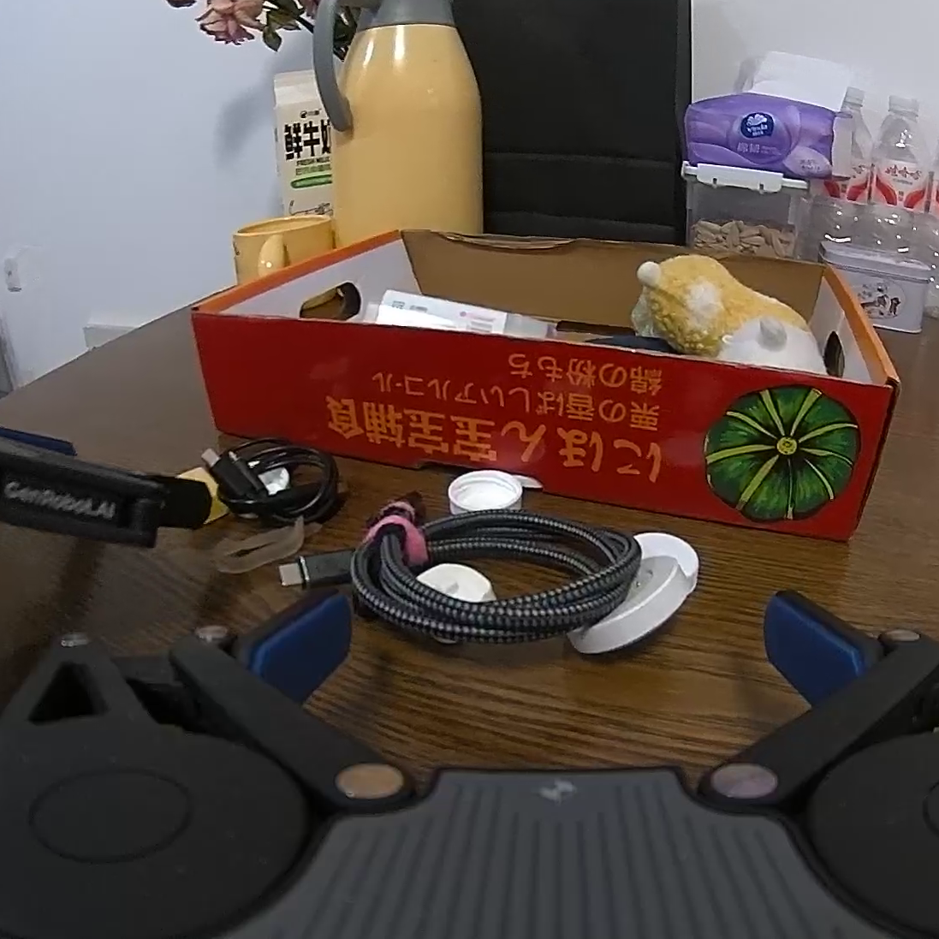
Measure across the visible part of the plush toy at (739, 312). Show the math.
Real size ≈ 9.1 cm
Edge pixels: (641, 294), (806, 325)
Apparent size = √((806 − 641)² + (325 − 294)²) = 168 px
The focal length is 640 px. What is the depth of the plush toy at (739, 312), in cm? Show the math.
Depth = focal length × real size ÷ apparent size = 640 × 9.1 ÷ 168 = 34.7 cm
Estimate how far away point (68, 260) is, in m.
1.02
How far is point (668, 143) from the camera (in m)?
0.53
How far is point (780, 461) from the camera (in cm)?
23.0
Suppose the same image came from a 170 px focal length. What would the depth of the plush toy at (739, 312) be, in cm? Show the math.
Depth = focal length × real size ÷ apparent size = 170 × 9.1 ÷ 168 = 9.2 cm
